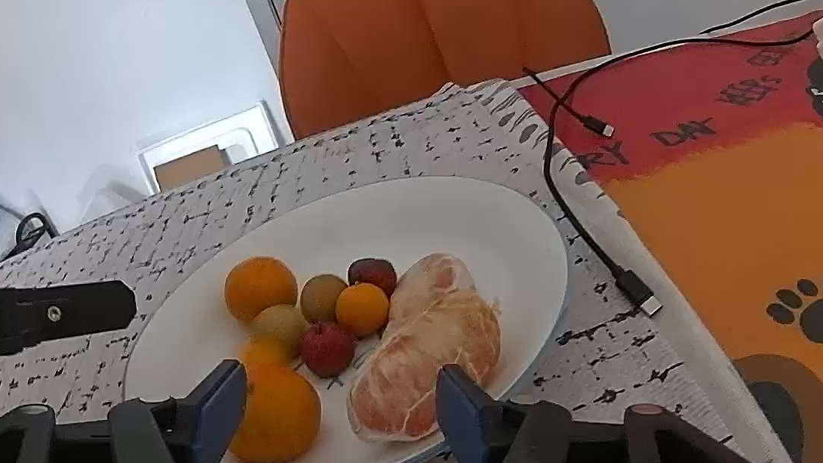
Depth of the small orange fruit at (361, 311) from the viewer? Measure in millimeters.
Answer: Roughly 252 millimeters
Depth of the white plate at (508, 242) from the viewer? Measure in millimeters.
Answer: Roughly 250 millimeters
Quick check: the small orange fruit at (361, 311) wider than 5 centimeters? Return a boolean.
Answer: False
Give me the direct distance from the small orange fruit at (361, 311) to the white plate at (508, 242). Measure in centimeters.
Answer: Roughly 7.4 centimeters
